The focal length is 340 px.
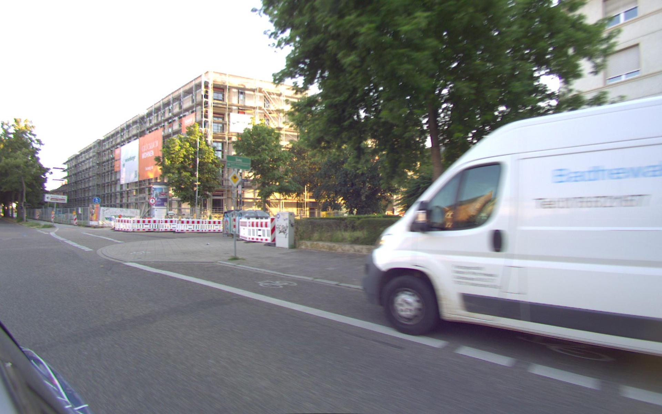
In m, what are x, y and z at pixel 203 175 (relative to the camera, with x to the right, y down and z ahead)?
(-11.27, -2.76, 31.80)

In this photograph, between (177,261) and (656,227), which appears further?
(177,261)

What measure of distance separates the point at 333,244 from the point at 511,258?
9564mm

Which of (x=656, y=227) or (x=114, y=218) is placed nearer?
(x=656, y=227)

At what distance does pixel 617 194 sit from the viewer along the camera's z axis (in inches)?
114

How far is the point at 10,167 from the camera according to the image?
51.3 meters

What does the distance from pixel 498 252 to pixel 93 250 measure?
14788 millimetres

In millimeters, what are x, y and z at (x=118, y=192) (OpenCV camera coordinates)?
(-34524, -2176, 57174)

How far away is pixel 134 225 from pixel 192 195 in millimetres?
5575

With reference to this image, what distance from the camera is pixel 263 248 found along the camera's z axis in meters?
13.9

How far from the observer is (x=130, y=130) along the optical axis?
171ft

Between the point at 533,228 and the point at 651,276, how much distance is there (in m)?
0.87

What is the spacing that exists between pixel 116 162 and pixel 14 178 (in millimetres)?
14357

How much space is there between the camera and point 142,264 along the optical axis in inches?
386

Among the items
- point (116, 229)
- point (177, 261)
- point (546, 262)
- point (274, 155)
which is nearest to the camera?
point (546, 262)

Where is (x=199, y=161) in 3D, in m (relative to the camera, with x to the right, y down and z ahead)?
(-11.51, -3.90, 31.21)

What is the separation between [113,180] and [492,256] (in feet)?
238

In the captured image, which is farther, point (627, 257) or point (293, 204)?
point (293, 204)

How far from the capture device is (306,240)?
13.9 m

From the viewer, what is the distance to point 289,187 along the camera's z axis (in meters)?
23.7

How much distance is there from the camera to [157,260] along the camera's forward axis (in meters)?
10.3

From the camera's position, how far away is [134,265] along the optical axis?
31.1ft

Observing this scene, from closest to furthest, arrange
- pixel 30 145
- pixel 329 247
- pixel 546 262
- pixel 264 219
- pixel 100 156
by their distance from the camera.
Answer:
pixel 546 262 → pixel 329 247 → pixel 264 219 → pixel 30 145 → pixel 100 156
